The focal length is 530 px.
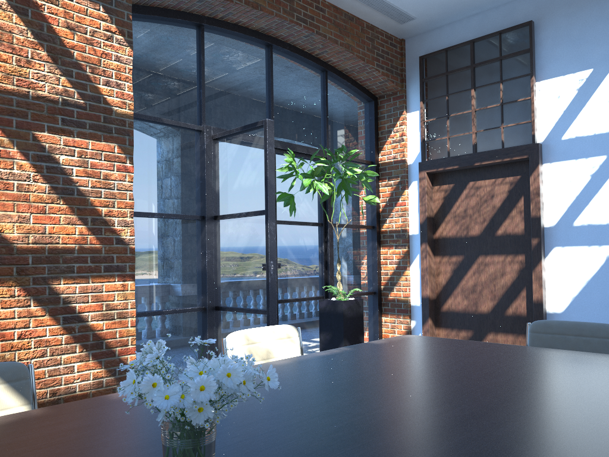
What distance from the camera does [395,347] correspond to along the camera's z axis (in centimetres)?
281

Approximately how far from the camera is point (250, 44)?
5.35 metres

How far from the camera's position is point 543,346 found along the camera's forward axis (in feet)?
9.73

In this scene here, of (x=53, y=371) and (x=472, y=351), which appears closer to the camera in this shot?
(x=472, y=351)

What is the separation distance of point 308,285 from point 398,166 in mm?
1934

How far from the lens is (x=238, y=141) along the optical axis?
4.66 meters

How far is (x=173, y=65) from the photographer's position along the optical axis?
4691 millimetres

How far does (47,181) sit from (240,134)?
1.74 m

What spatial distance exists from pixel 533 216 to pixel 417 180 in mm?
1512

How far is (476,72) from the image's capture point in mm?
5836

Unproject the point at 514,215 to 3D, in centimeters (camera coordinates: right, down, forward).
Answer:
(225, -37, 564)

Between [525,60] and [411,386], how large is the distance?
15.4ft

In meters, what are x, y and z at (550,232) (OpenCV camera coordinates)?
(2.49, -0.17, 5.33)

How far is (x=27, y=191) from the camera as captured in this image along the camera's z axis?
334 centimetres

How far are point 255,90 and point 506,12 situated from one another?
2831mm

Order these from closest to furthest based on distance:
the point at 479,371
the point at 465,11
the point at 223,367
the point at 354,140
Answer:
the point at 223,367
the point at 479,371
the point at 465,11
the point at 354,140

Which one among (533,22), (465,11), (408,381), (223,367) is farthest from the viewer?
(465,11)

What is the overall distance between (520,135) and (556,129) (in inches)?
13.7

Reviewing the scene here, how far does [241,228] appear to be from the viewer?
463 centimetres

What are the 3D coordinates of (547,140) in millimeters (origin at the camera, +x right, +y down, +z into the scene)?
(2469, -1111, 5355)

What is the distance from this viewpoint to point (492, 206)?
5812 millimetres

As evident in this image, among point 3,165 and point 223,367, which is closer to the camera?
point 223,367

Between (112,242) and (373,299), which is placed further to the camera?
(373,299)
